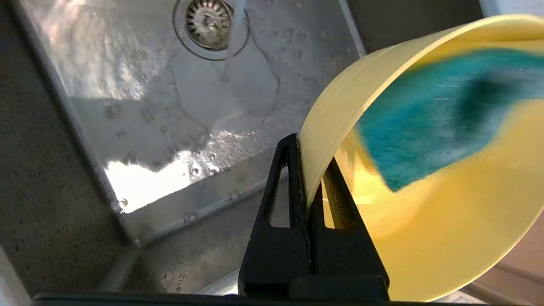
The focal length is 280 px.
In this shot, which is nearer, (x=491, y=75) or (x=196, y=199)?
(x=491, y=75)

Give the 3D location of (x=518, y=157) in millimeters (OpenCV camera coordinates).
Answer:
(119, 1, 133)

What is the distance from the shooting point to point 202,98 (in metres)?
0.416

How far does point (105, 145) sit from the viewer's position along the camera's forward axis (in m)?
0.372

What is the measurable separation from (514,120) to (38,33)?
1.626ft

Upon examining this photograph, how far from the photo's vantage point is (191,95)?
0.411m

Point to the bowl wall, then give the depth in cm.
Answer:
(446, 247), 14.5 cm

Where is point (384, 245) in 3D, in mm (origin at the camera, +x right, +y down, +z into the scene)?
(65, 52, 161)

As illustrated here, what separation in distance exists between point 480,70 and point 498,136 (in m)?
0.038

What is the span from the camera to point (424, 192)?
163 millimetres

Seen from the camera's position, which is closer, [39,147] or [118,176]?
[39,147]

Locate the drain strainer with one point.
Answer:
[208,19]

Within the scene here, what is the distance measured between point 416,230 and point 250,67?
1.154ft

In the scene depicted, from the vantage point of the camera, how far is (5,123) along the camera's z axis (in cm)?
23.7

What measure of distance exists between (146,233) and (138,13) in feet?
1.018

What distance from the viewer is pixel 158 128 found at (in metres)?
0.396

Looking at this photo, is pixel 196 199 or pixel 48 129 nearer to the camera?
pixel 48 129

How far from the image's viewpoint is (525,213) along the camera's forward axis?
0.129 m

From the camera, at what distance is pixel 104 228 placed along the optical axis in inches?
12.67
